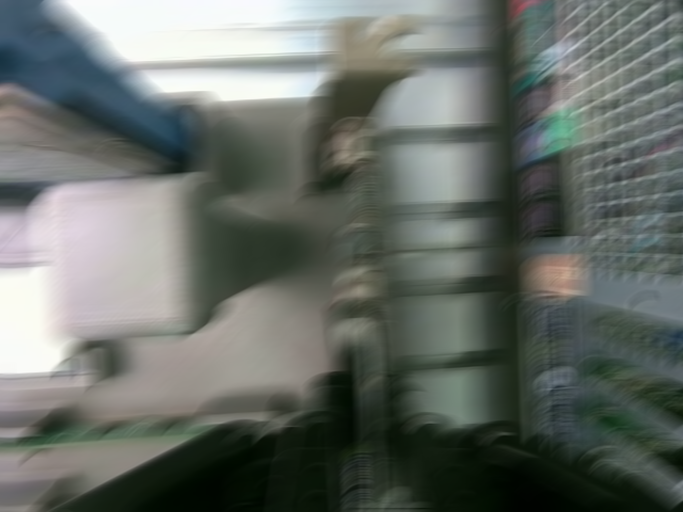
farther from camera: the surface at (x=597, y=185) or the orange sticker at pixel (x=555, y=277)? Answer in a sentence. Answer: The orange sticker at pixel (x=555, y=277) is further.
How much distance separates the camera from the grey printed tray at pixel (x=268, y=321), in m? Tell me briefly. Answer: 0.215m or so.
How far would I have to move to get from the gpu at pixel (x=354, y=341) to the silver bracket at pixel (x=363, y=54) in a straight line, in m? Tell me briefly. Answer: Roughly 0.086m in a straight line.
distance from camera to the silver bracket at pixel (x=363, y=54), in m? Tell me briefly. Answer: Depth: 0.093m.
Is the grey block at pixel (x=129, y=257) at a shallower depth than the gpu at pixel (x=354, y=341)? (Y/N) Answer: Y.
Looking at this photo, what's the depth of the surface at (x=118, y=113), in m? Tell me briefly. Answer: 0.118m from the camera.
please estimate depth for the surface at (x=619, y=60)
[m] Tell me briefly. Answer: Roughly 0.137m.
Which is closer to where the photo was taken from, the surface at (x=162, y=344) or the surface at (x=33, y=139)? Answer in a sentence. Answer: It's the surface at (x=33, y=139).
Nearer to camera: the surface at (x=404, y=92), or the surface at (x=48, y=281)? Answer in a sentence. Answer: The surface at (x=48, y=281) is the nearer one.
